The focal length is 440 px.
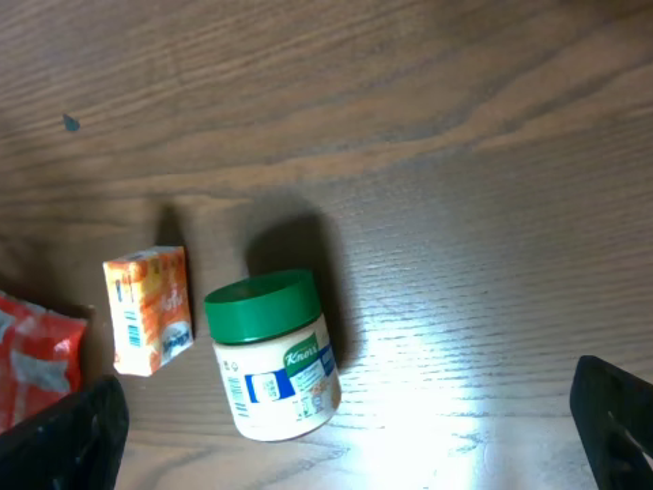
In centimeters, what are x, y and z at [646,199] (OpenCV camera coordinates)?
(16.5, -2.3, 22.0)

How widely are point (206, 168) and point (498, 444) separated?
256 mm

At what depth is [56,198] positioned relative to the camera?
1.105 ft

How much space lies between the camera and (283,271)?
0.284 meters

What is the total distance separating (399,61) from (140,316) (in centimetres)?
21.6

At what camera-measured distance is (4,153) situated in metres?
0.343

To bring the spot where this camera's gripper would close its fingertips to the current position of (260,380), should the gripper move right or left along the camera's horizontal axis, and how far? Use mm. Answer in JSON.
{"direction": "left", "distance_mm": 37}

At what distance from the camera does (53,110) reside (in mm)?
321

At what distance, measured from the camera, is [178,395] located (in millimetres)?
339

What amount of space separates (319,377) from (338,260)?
0.073 meters

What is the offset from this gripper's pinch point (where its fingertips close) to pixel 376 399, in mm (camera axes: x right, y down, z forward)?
(31, 67, 195)

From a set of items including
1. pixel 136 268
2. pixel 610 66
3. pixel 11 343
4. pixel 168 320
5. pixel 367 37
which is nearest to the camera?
pixel 610 66

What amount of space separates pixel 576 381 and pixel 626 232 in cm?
17.3

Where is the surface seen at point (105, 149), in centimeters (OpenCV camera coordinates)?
(-15.6, -6.8, 31.4)

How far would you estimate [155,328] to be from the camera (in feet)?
0.941

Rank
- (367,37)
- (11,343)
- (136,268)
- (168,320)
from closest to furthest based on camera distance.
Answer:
1. (367,37)
2. (136,268)
3. (168,320)
4. (11,343)

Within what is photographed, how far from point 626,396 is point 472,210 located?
0.180m

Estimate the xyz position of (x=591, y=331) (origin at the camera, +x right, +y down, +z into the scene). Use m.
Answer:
(0.148, 0.048, 0.241)

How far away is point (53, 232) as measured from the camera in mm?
344

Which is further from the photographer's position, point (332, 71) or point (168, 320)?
point (168, 320)

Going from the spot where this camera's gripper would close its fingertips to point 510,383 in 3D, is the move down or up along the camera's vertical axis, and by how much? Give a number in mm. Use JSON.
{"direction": "down", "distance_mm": 48}

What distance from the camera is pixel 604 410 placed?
8.2cm

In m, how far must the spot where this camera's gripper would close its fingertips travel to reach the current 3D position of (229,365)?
0.157

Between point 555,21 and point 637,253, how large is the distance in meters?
0.127

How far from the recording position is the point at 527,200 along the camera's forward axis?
238 millimetres

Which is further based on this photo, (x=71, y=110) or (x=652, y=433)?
(x=71, y=110)

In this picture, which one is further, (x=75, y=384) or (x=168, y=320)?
(x=75, y=384)
